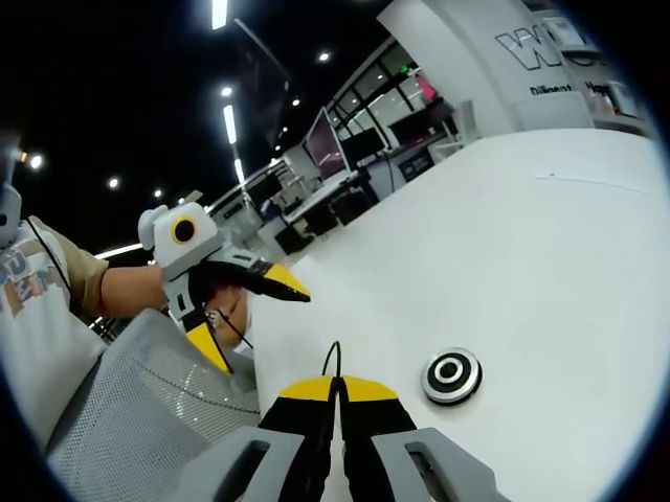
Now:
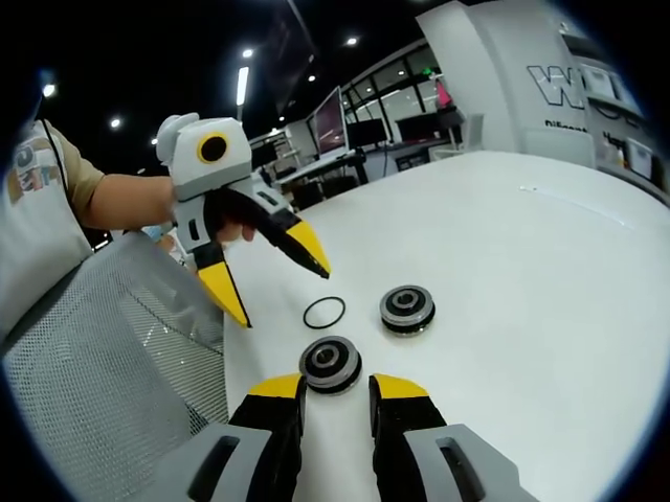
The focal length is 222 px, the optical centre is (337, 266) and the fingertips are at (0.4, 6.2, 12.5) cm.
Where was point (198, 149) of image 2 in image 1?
[172, 233]
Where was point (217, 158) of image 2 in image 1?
[189, 238]
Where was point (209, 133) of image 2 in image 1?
[178, 218]
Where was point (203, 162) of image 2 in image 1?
[179, 244]
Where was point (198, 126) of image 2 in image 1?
[168, 214]
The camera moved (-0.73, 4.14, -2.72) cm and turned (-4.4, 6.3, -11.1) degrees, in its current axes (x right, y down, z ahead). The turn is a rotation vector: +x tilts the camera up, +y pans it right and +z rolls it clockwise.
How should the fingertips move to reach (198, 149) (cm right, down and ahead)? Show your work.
Same point in image 1: (172, 233)
Lens distortion: too large to triangulate
Depth by eye: about 13.7 cm
Right of the camera: about -11.4 cm
Down from the camera: about -9.6 cm
Offset = (right, down, depth) - fingertips = (-11.4, -9.6, 13.7) - (0.4, 6.2, 12.5) = (-11.8, -15.8, 1.2) cm
Between the fingers? no
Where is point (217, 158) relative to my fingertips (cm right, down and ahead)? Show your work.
Same point in image 1: (189, 238)
Lens distortion: too large to triangulate
Depth by eye: about 15.4 cm
Right of the camera: about -10.3 cm
Down from the camera: about -9.3 cm
Offset = (right, down, depth) - fingertips = (-10.3, -9.3, 15.4) - (0.4, 6.2, 12.5) = (-10.7, -15.5, 2.9) cm
Between the fingers? no
